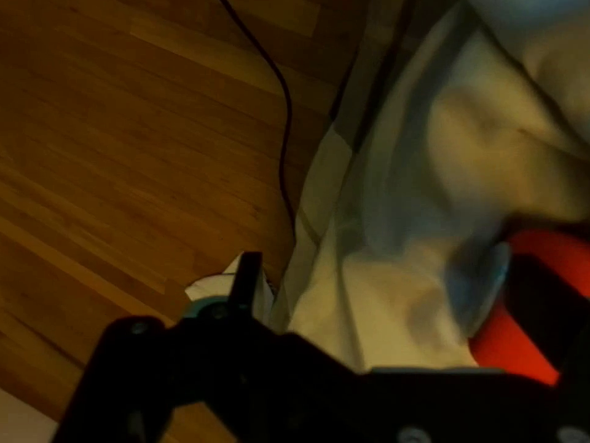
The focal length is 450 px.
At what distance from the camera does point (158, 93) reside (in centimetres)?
107.3

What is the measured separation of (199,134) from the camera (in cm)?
105.8

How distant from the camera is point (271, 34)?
0.901m

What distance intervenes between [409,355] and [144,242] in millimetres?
1118

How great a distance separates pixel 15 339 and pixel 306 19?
1.668m

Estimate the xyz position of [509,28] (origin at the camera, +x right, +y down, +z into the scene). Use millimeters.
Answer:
(89, -80, 187)

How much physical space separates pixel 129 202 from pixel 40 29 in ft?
1.622

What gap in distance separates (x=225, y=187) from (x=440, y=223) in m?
0.882

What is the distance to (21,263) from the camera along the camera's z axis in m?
1.581

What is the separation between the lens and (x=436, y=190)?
0.230 metres

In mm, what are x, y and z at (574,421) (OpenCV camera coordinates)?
(44, 32, 71)

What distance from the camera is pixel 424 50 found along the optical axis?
0.769ft

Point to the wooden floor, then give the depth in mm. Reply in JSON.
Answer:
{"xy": [115, 154], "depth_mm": 1205}

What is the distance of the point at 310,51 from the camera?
87.4cm

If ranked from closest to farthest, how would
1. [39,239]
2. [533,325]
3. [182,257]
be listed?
[533,325] < [182,257] < [39,239]

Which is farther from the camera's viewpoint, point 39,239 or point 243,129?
point 39,239

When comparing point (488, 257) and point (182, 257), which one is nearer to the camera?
point (488, 257)

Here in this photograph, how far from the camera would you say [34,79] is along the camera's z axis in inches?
49.09
